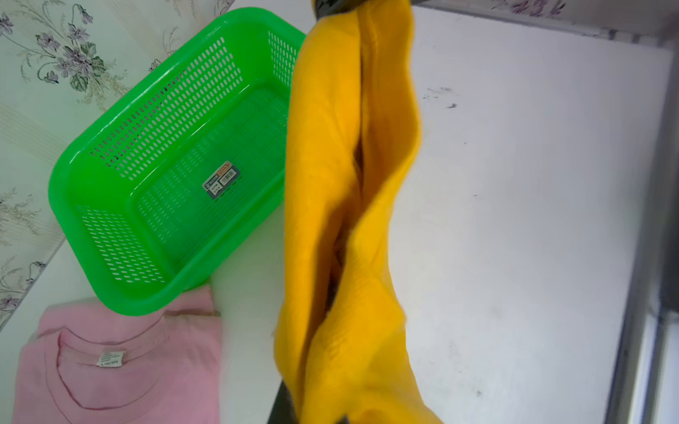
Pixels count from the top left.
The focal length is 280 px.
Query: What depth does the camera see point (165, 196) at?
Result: It's roughly 15.9 inches from the lens.
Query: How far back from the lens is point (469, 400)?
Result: That's 12.0 inches.
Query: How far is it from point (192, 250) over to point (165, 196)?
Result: Estimated: 3.9 inches.
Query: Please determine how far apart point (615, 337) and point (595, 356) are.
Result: It's about 1.1 inches.
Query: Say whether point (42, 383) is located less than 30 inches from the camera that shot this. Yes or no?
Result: Yes.
